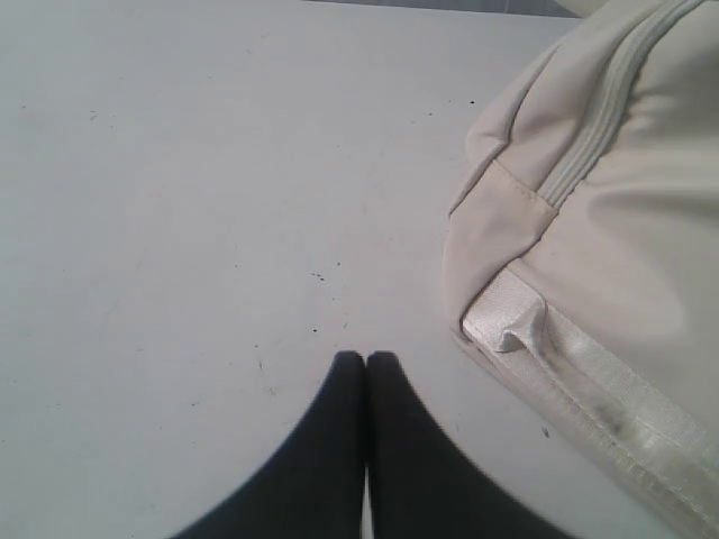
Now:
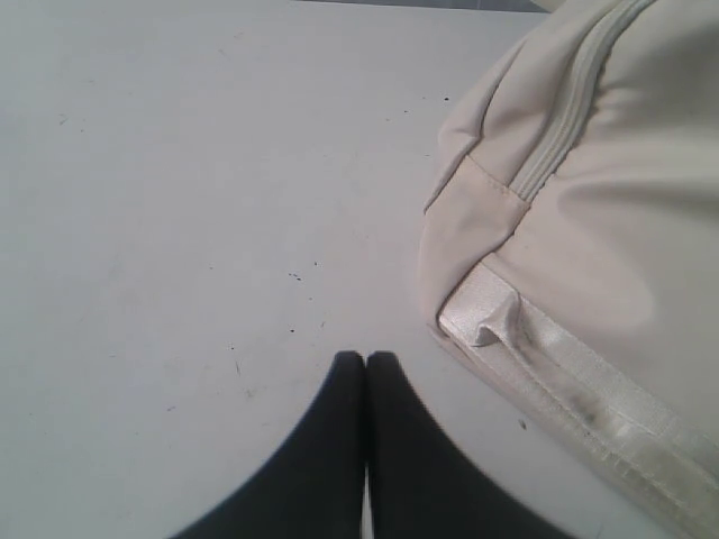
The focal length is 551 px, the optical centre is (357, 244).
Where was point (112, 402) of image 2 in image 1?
[137, 396]
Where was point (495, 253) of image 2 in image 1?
[521, 258]
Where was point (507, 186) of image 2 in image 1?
[535, 192]
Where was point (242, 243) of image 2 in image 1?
[266, 242]
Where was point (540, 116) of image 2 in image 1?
[572, 121]
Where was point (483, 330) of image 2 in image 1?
[508, 336]
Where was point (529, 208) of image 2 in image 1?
[557, 214]
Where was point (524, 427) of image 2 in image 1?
[547, 435]
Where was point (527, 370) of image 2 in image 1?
[552, 377]
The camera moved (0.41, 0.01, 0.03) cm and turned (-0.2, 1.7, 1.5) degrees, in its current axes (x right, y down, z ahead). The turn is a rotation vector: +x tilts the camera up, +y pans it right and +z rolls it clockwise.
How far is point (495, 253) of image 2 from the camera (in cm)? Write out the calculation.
In image 1: (521, 258)
Lens distortion: small
Without the rotation = (521, 258) rotated by (0.2, -1.7, -1.5) degrees = (504, 252)
Parallax in x = 504 − 495 = 9 px, too small to triangulate
Depth ≈ 26.9 cm
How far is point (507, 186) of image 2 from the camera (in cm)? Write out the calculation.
In image 1: (535, 192)
Lens distortion: small
Without the rotation = (535, 192) rotated by (0.2, -1.7, -1.5) degrees = (516, 186)
Parallax in x = 516 − 507 = 9 px, too small to triangulate
Depth ≈ 27.4 cm
